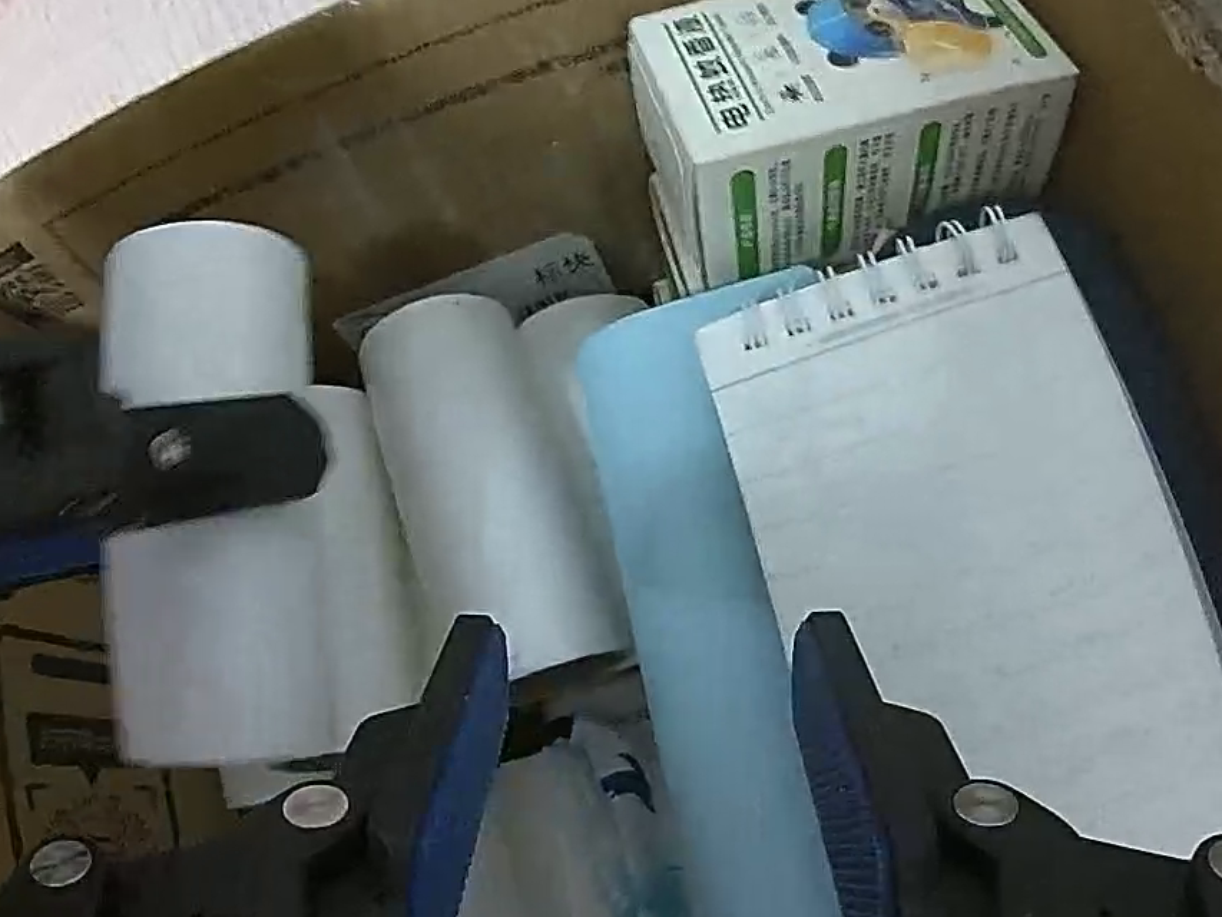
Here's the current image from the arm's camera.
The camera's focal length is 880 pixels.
Query: How far away from the viewer does the green-and-white carton sit? (Unit: centimeters) No need to be exact.
Result: 17 cm
Query: Across, is the white roll at (506, 540) bigger than 2 cm?
Result: Yes
Query: what is distance of the white roll at (506, 540) to the camera
(Unit: centimeters) No need to be exact.
Result: 21 cm
Query: Could you work out the distance between the white roll at (506, 540) and the green-and-white carton at (817, 113)? (Unit: centimeters) No need to be exact.
Result: 12 cm
